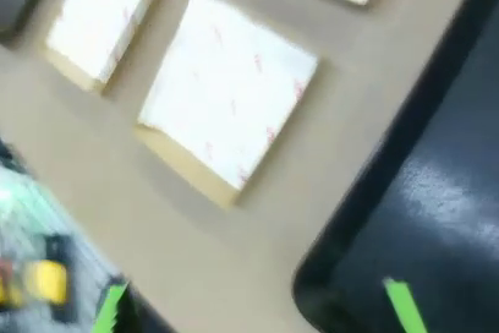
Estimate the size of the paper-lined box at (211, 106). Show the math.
True span ≈ 14.5 cm
Edge pixels: (174, 169), (260, 23)
Span in pixels = √((260 − 174)² + (169 − 23)²) = 169 px
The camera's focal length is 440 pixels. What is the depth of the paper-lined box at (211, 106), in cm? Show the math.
Distance = focal length × true span / span in pixels = 440 × 14.5 / 169 = 37.8 cm
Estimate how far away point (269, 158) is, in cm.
36.3
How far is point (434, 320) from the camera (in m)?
0.29
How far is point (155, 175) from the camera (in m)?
0.42
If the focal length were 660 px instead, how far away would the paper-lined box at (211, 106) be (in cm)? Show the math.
Distance = focal length × true span / span in pixels = 660 × 14.5 / 169 = 56.6 cm
